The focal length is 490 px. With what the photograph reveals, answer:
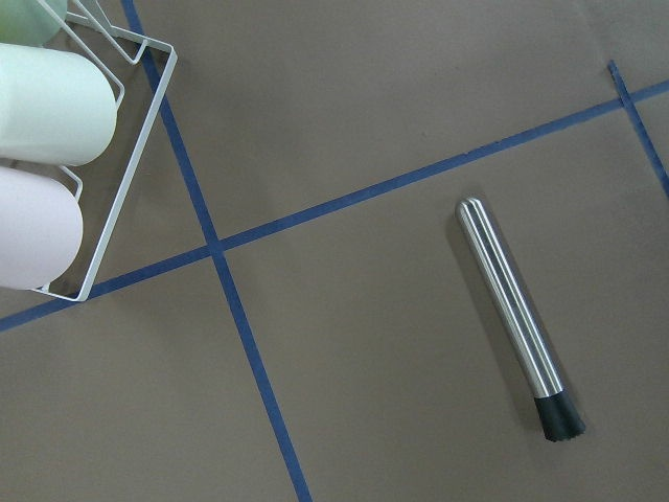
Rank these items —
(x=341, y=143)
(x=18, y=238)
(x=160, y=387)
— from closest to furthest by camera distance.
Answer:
(x=18, y=238), (x=160, y=387), (x=341, y=143)

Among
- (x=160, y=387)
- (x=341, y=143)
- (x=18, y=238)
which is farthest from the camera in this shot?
(x=341, y=143)

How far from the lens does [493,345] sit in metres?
0.41

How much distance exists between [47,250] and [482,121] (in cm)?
36.0

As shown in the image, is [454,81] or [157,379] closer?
[157,379]

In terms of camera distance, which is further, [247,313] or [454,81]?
[454,81]

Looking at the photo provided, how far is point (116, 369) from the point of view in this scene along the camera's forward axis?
0.39 metres

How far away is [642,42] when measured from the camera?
0.47 metres

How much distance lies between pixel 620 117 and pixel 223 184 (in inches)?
14.56

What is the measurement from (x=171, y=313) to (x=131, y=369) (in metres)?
0.05

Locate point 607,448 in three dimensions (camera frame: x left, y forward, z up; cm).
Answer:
(-23.1, 40.9, -16.4)

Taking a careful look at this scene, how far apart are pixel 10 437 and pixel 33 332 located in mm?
82

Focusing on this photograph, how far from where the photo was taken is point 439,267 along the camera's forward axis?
42.0 centimetres

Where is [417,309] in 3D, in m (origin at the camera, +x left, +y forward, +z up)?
(-0.070, 0.413, -0.047)

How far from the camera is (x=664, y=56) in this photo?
18.31 inches

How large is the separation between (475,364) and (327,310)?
13.3 cm

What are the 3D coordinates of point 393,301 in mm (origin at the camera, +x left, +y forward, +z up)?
(-50, 412, -41)

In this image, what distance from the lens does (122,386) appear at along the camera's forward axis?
0.39m

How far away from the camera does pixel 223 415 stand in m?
0.39

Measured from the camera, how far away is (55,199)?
295 millimetres

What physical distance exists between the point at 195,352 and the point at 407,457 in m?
0.19

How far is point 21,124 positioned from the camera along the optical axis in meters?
0.26
